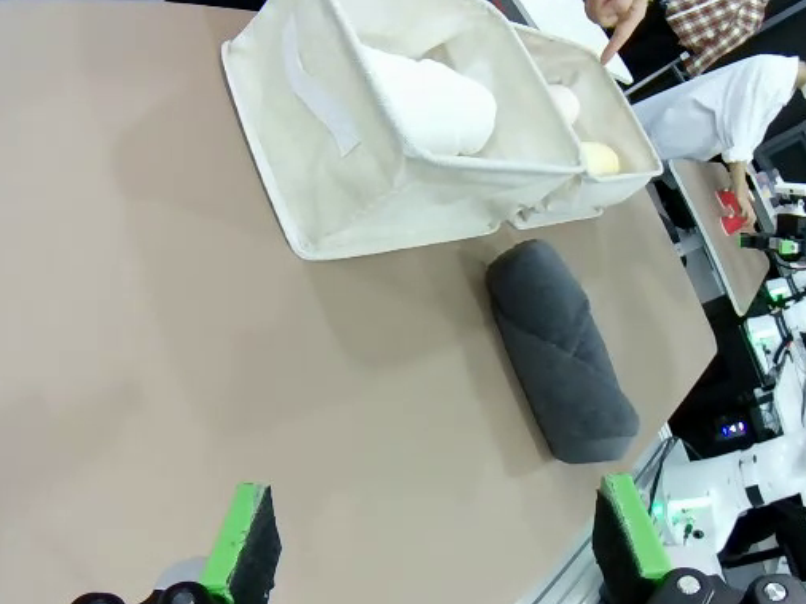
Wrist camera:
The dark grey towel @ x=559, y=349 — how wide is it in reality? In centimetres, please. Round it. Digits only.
9
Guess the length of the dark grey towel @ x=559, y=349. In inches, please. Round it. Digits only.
8
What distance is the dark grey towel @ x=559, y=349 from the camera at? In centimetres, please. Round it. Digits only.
51
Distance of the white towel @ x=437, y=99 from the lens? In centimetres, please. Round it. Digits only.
50
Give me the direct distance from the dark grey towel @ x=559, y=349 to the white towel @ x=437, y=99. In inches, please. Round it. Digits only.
10
